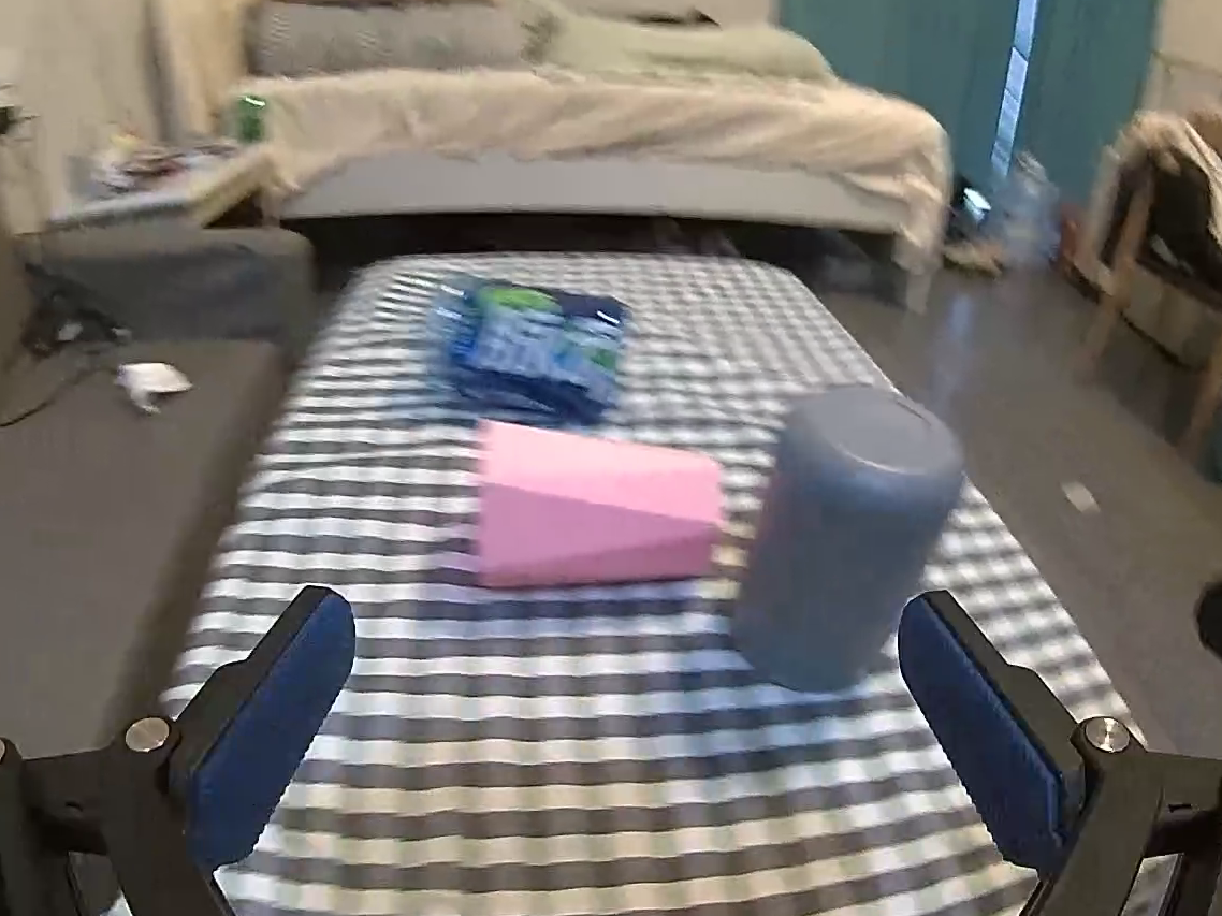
(1) Does the pink faceted box @ (569, 511) measure less than 1 inch from side to side? (Y/N)
Solution: N
(2) How long is the pink faceted box @ (569, 511) in reality? [inches]
Solution: 3.7 inches
(3) Estimate how far from the lens the pink faceted box @ (569, 511) is. [inches]
Solution: 9.5 inches
